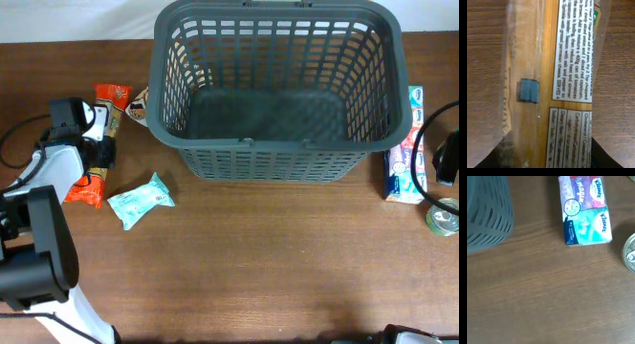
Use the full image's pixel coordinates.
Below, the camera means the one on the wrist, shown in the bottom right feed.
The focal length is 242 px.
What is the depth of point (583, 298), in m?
0.432
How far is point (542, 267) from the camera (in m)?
0.439
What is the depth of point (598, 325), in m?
0.429
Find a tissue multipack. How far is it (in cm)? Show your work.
Position in the image: (583, 183)
Edges: (559, 185), (602, 180)
Apparent size = sqrt((602 - 559)^2 + (185 - 180)^2) = 43 px
True size ≈ 6.9 cm
Depth = focal length * true size / apparent size = 242 * 6.9 / 43 = 38.8 cm
